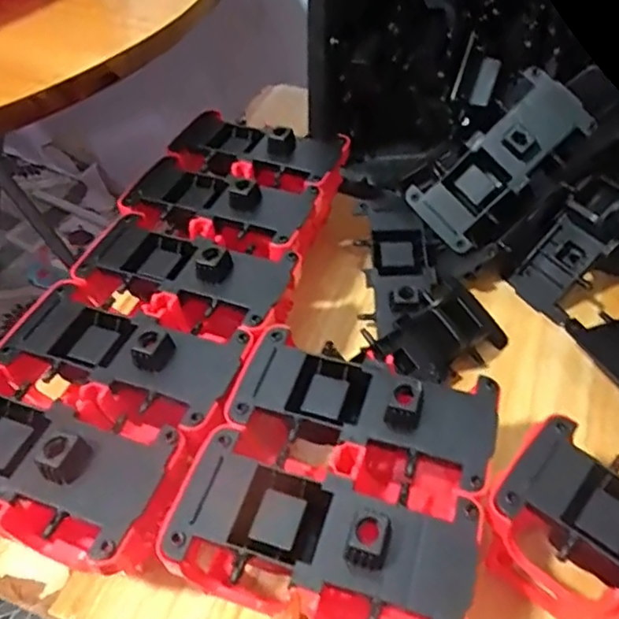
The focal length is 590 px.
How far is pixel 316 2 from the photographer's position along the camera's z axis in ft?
1.675

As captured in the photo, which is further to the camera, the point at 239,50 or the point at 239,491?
the point at 239,50

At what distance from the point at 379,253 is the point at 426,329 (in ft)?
0.281

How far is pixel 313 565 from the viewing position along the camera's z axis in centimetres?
28.7

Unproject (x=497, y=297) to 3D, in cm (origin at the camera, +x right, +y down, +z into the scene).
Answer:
(16.7, -1.1, 52.5)

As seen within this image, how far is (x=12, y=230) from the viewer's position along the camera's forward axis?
1.358 meters

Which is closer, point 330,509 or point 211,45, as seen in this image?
point 330,509

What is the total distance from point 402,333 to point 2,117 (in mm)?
321

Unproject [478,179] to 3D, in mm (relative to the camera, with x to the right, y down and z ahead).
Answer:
(147, -113, 514)

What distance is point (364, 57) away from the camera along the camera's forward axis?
0.559 meters

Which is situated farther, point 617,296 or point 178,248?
point 617,296

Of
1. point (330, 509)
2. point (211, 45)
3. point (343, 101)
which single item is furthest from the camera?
point (211, 45)

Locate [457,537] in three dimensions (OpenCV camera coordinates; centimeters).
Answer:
(7.4, 11.4, 29.6)

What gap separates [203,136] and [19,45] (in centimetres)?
16.4

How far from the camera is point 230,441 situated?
0.331m

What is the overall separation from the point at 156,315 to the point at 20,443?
11.2 centimetres

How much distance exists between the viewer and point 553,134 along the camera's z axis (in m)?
0.481

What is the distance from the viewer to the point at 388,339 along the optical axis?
1.507ft

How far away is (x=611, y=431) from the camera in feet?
1.429

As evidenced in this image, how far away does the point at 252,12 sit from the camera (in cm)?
106.1

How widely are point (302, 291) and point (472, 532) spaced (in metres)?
0.283

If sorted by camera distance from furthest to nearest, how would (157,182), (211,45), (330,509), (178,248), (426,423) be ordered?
(211,45) > (157,182) > (178,248) > (426,423) > (330,509)

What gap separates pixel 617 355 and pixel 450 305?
0.414 ft
